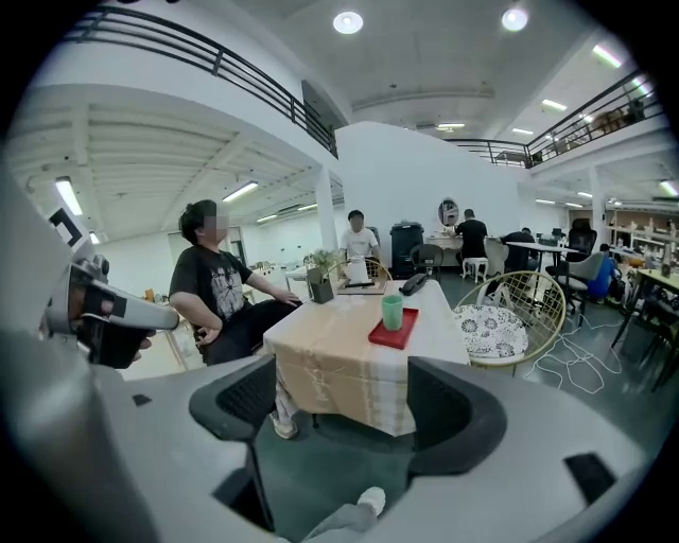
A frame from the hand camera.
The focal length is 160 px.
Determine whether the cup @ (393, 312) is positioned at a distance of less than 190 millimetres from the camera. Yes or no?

no

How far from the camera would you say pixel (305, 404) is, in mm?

around 498 millimetres

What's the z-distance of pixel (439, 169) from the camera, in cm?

around 267.6 centimetres

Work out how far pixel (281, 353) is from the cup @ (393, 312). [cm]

around 36.7 centimetres

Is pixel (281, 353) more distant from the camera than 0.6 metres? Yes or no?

no

